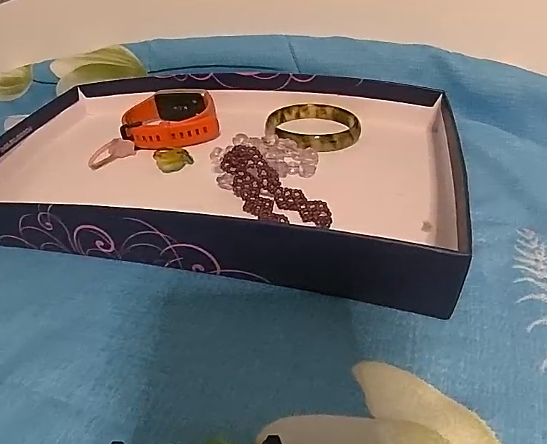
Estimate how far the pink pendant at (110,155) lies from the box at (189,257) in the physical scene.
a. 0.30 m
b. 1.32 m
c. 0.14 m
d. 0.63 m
c
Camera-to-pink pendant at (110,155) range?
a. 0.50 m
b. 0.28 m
b
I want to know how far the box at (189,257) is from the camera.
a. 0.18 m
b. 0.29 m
a
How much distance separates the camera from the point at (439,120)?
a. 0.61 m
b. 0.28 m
b
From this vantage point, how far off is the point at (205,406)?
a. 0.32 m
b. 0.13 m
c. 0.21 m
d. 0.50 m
b
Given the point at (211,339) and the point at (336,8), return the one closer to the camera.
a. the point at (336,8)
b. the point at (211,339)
b
